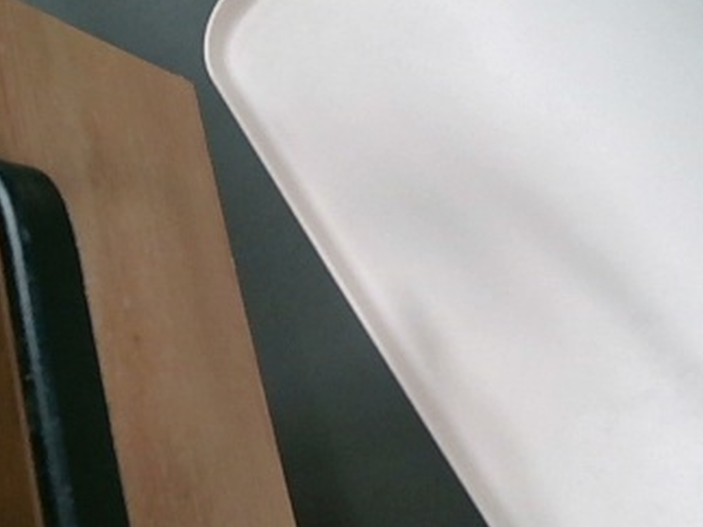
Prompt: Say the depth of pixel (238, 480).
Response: Somewhere near 231mm.

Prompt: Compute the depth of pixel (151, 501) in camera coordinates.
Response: I'd say 197mm.

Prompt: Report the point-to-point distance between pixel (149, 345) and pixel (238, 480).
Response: Estimated: 45mm.

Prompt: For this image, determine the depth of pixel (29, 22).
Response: Depth: 226mm.

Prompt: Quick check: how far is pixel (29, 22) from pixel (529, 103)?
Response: Estimated: 229mm.

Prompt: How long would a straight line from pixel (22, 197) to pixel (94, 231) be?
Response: Approximately 68mm.

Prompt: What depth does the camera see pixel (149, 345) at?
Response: About 221mm.

